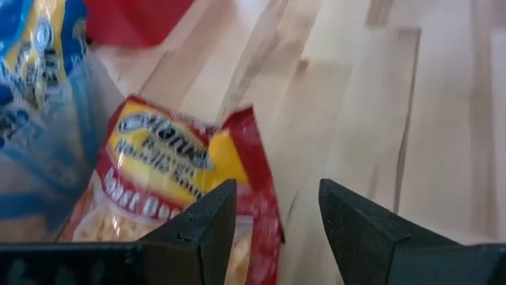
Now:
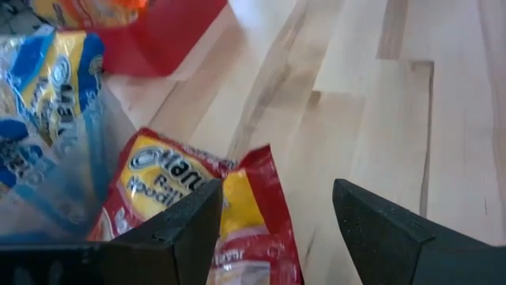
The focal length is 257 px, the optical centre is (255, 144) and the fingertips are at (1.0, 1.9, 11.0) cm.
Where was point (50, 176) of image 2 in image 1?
[39, 141]
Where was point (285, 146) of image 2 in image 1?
[272, 111]
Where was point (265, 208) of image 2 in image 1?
[248, 168]
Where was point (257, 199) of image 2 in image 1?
[241, 159]
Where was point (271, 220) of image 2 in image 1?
[254, 179]
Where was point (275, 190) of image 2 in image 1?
[258, 150]
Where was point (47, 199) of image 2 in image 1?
[38, 163]
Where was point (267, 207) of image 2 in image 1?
[251, 167]
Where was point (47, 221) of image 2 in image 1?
[39, 183]
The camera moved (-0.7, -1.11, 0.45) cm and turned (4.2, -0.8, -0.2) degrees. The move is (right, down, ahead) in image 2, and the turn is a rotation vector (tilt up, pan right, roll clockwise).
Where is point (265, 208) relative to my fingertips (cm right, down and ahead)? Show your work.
Match in image 1: (248, 168)
Lens distortion: small
Corrected for the turn = (248, 168) rotated by (-4.2, 0.8, 0.2) degrees = (251, 187)
Disparity in y = 187 - 208 = -21 px
Pixels from centre = 187 - 144 = 43 px
Depth = (focal length * move down - pixels from centre * move ahead) / disparity = (257 * (-1.11) - 43 * 0.45) / (-21) = (-285.27 - 19.35) / (-21) = -304.62 / (-21) = 14.5 cm
Right of the camera = (x - centre x) * depth / focal length = (265 - 255) * 14.5 / 257 = 0.6 cm
Down from the camera = (y - centre y) * depth / focal length = (208 - 144) * 14.5 / 257 = 3.6 cm
Offset = (right, down, depth) - fingertips = (0.6, 3.6, 14.5) - (1.0, 1.9, 11.0) = (-0.4, 1.7, 3.5) cm
Would the fingertips close on that exact spot? no
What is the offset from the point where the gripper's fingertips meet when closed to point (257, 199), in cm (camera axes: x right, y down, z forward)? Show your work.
Match in image 1: (241, 159)
Lens distortion: small
Corrected for the turn = (241, 159) rotated by (-4.2, 0.8, 0.2) degrees = (244, 178)
Disparity in y = 178 - 199 = -21 px
Pixels from centre = 178 - 144 = 34 px
Depth = (focal length * move down - pixels from centre * move ahead) / disparity = (257 * (-1.11) - 34 * 0.45) / (-21) = (-285.27 - 15.3) / (-21) = -300.57 / (-21) = 14.3 cm
Right of the camera = (x - centre x) * depth / focal length = (257 - 255) * 14.3 / 257 = 0.1 cm
Down from the camera = (y - centre y) * depth / focal length = (199 - 144) * 14.3 / 257 = 3.1 cm
Offset = (right, down, depth) - fingertips = (0.1, 3.1, 14.3) - (1.0, 1.9, 11.0) = (-0.9, 1.2, 3.3) cm
Would the fingertips close on that exact spot? no
